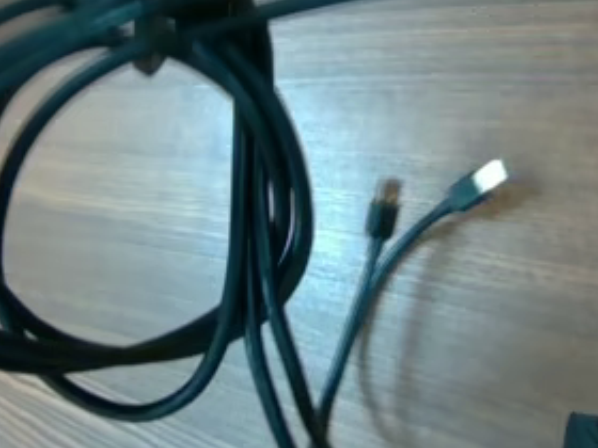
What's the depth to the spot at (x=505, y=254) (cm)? About 35.8 cm.
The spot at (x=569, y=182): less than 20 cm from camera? No.
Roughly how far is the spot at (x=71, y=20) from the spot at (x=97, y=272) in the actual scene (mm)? About 384 mm.
